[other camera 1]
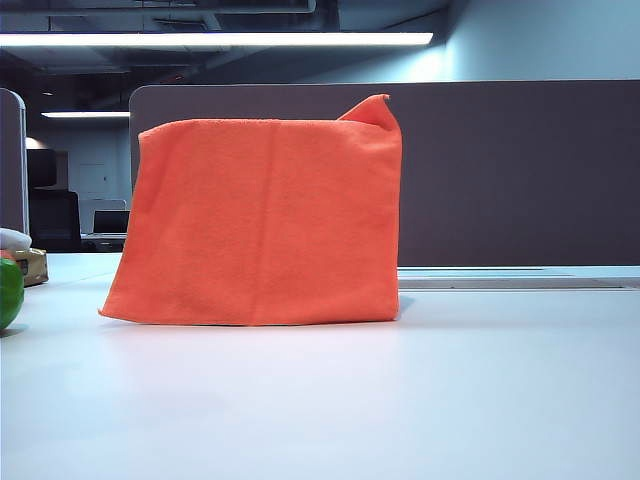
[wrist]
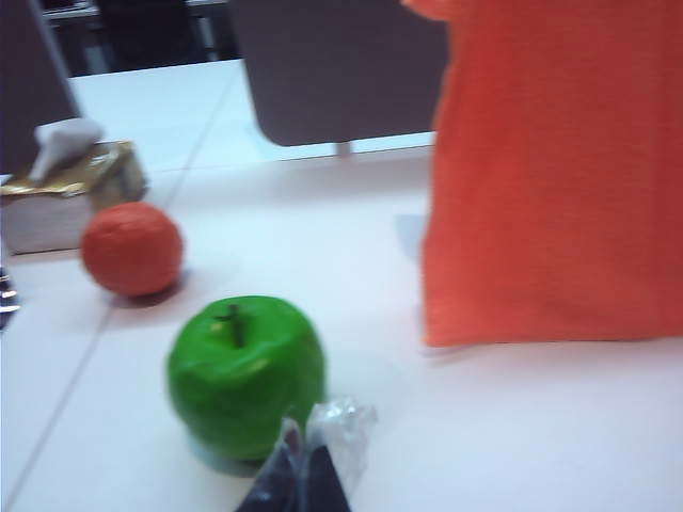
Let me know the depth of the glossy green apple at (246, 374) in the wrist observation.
21.6 centimetres
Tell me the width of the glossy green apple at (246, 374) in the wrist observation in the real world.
7.6 centimetres
